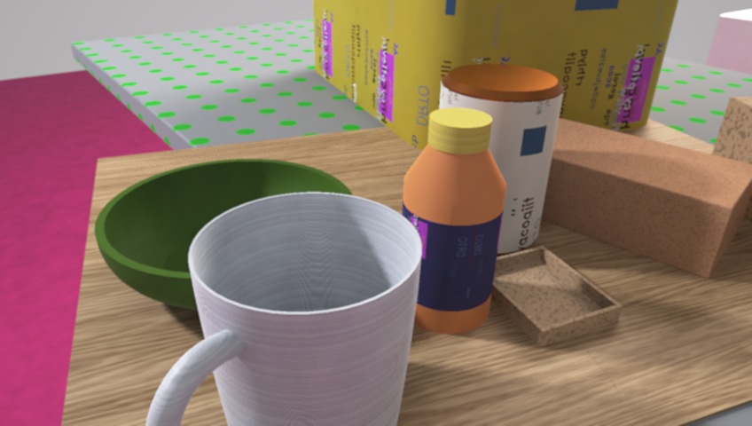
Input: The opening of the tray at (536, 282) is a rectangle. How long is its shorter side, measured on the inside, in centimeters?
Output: around 5 cm
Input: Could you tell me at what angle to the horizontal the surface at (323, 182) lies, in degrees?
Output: around 85°
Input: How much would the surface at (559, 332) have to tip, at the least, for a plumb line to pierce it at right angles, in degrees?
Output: around 90°
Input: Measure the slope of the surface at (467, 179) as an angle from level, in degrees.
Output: around 60°
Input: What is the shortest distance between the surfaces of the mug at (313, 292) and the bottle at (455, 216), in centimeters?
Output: around 3 cm
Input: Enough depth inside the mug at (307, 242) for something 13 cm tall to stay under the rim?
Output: no
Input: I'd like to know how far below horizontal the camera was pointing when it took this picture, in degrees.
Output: around 28°
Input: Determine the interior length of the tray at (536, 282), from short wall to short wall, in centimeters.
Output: around 6 cm
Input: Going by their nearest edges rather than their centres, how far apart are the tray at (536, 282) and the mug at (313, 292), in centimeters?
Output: around 8 cm
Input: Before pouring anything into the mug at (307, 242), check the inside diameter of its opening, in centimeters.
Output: around 8 cm
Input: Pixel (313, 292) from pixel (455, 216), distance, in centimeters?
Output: around 8 cm
